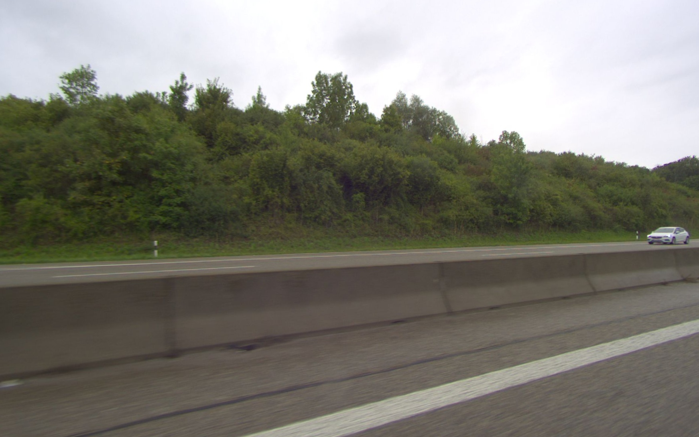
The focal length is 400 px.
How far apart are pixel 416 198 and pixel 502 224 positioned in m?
9.90

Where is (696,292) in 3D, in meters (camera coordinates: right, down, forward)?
(7.14, 1.46, 8.33)

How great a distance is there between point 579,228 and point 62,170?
51.0 meters

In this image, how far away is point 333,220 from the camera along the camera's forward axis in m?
31.6

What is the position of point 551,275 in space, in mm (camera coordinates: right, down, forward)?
(3917, 1055, 7808)

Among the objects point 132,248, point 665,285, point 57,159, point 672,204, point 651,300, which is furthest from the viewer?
point 672,204

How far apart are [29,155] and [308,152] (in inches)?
767

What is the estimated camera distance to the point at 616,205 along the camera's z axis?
187ft

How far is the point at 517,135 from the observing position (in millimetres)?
76960

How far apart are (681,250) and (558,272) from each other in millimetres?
5773

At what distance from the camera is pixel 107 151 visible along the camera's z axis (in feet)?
85.0

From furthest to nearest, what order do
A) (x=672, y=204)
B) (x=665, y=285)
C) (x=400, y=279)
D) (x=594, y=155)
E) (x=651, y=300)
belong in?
(x=594, y=155), (x=672, y=204), (x=665, y=285), (x=651, y=300), (x=400, y=279)

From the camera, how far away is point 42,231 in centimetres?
2322

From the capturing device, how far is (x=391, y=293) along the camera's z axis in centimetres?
583

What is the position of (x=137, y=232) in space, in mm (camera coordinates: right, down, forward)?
(-13517, 843, 24875)

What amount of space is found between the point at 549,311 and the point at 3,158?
33.5 metres

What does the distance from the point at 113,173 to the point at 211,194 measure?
6083mm

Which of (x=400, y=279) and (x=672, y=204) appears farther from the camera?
(x=672, y=204)

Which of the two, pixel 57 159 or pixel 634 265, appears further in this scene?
pixel 57 159

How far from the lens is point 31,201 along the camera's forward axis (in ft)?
74.8

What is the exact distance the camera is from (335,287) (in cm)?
536

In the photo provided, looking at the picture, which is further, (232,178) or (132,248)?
(232,178)

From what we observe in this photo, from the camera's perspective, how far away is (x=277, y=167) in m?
30.2
